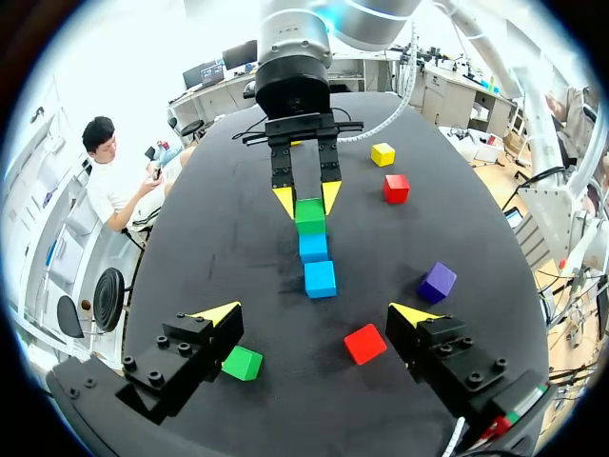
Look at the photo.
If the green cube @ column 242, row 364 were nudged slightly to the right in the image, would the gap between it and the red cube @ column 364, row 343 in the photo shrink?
Yes.

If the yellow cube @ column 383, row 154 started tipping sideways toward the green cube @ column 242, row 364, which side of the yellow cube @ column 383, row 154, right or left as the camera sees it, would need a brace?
Left.

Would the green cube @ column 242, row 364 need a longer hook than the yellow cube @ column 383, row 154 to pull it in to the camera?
No.

